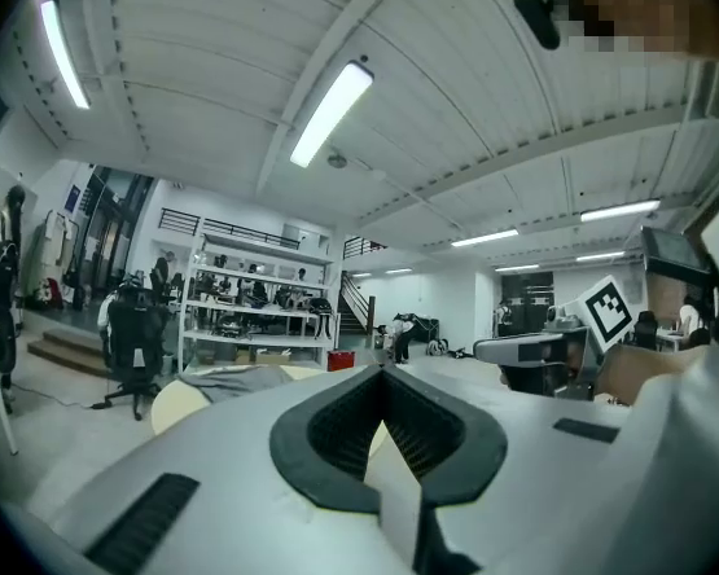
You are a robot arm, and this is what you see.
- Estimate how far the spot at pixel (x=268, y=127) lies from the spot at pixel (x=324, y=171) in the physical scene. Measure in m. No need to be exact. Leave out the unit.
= 0.9
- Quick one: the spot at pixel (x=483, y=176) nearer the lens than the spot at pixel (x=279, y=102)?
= no
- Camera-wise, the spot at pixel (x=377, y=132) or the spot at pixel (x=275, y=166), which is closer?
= spot at pixel (x=377, y=132)
